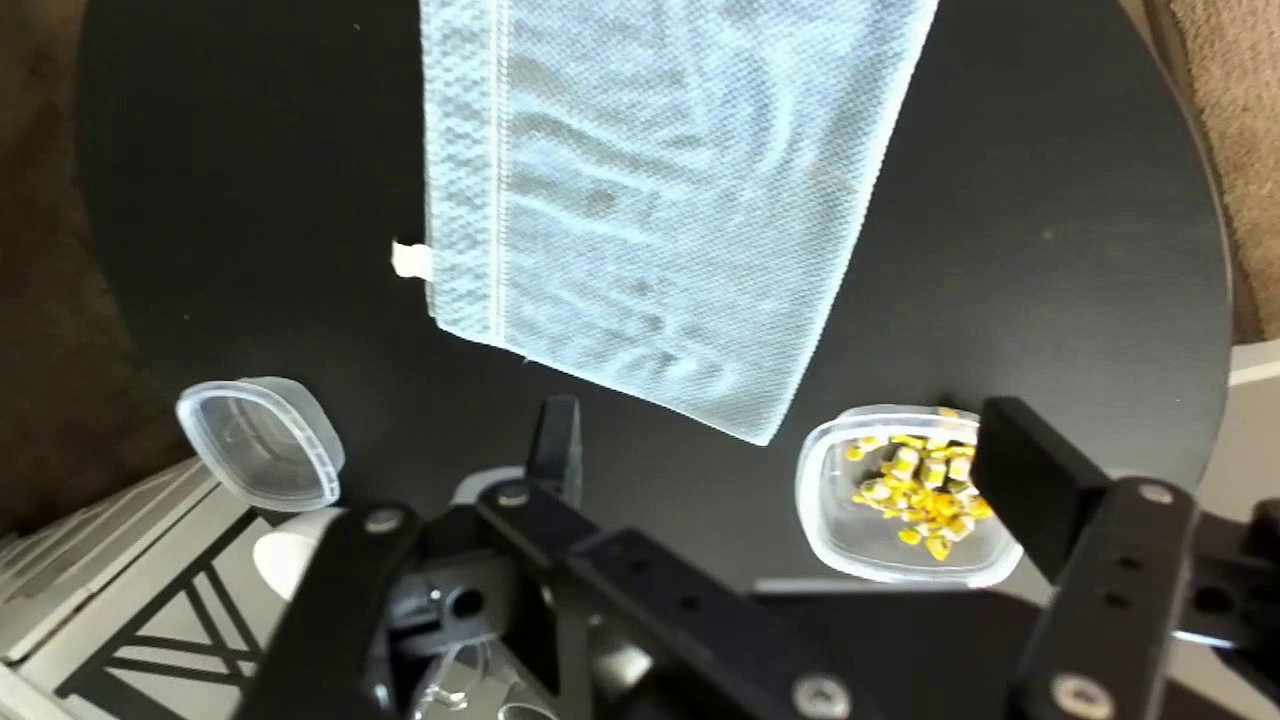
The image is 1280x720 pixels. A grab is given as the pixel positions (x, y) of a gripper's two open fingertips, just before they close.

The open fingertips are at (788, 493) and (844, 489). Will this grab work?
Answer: Yes

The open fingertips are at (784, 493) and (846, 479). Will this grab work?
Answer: Yes

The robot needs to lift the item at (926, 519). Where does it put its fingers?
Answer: [[783, 493], [849, 482]]

